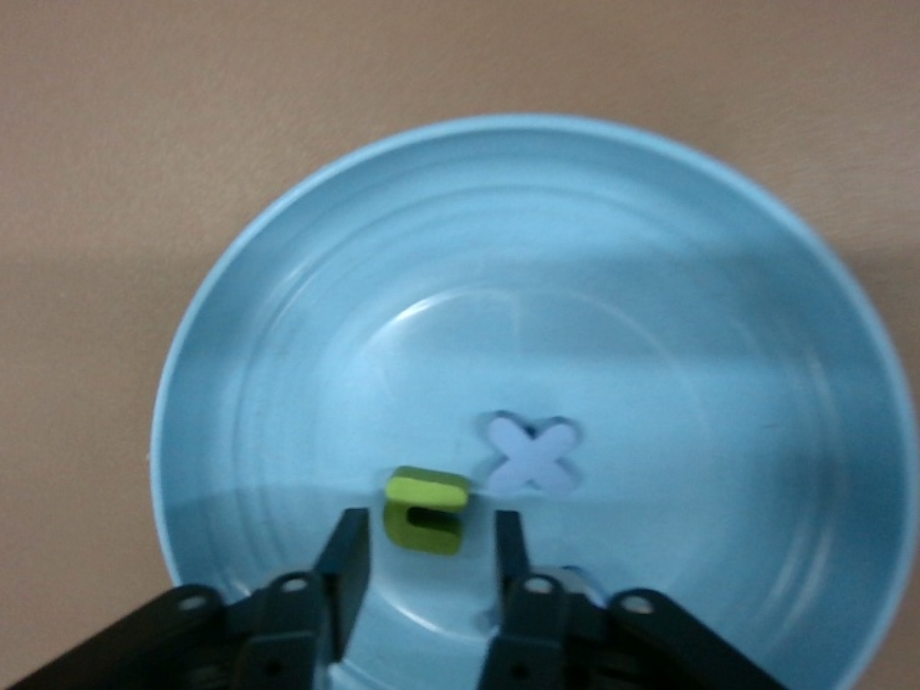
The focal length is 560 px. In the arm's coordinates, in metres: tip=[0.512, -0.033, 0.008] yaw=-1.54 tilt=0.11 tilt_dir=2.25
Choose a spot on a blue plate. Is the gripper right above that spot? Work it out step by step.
Blue plate: at (541, 269)
Spot straight below the gripper: (429, 561)
Error right in the picture: about 0.034 m
Error up in the picture: about 0.084 m
Picture right, in the arm's axes = (cos(yaw), sin(yaw)) = (cos(-1.54), sin(-1.54)) = (0.031, -1.000)
Picture up, in the arm's axes = (-sin(yaw), cos(yaw)) = (1.000, 0.031)
Move = error right * picture right + error up * picture up = 0.034 * (0.031, -1.000) + 0.084 * (1.000, 0.031) = (0.085, -0.031) m
New position = tip + move = (0.512, -0.033) + (0.085, -0.031) = (0.597, -0.064) m
Length of the move = sqrt(0.085^2 + (-0.031)^2) = 0.090 m
Lined up (within 0.02 m)? 0.090 >= 0.02, so no
